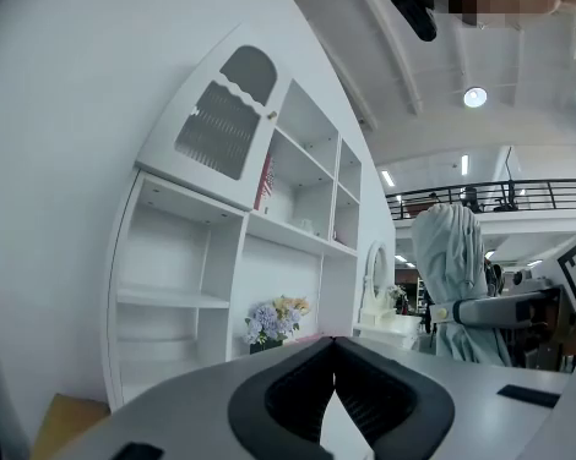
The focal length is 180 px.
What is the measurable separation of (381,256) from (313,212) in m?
1.445

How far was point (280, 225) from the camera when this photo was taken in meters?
0.606

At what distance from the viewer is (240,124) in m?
0.502

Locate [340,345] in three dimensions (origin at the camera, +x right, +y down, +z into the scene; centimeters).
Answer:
(2.6, 6.3, 8.6)

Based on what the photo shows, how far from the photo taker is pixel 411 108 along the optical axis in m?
4.230

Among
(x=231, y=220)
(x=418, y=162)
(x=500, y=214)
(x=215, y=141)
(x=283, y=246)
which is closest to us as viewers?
(x=215, y=141)

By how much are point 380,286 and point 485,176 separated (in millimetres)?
6255

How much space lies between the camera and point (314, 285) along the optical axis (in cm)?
105.3

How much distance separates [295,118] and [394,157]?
507.5 cm

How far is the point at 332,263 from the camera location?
1.062m

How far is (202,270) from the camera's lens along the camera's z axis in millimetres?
633

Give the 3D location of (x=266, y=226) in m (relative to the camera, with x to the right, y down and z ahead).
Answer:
(-0.074, -0.011, 0.648)

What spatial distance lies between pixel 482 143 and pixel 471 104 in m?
1.078

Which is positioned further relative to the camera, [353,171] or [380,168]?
[380,168]

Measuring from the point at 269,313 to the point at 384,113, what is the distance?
21.219 ft

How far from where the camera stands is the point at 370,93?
170.20 inches

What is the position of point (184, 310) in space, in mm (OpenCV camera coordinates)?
(-358, 258, 574)

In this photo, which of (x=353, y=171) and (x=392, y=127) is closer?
(x=353, y=171)

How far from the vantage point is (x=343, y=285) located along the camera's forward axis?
3.200 ft

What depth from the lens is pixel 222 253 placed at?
0.547 metres

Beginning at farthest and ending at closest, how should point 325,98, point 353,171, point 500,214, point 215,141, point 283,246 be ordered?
1. point 500,214
2. point 325,98
3. point 353,171
4. point 283,246
5. point 215,141

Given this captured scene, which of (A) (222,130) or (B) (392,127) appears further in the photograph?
(B) (392,127)

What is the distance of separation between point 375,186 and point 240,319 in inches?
79.78
